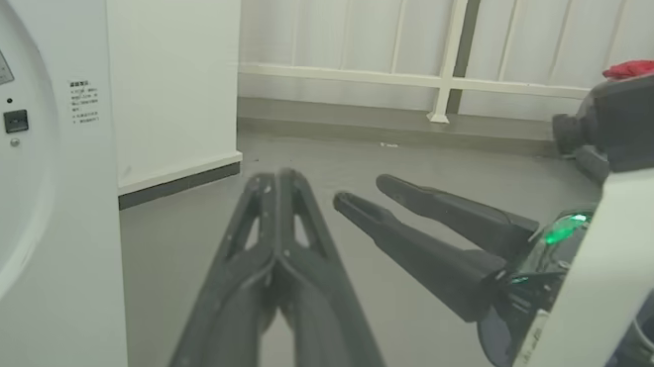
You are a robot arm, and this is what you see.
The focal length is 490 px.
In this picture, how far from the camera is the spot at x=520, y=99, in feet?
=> approximately 7 feet
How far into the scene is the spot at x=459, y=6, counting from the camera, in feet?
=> approximately 6 feet
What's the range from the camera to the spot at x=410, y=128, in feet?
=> approximately 7 feet
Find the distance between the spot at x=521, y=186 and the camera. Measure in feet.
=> approximately 5 feet
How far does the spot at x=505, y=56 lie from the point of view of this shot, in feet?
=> approximately 6 feet
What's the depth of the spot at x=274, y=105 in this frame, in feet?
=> approximately 7 feet
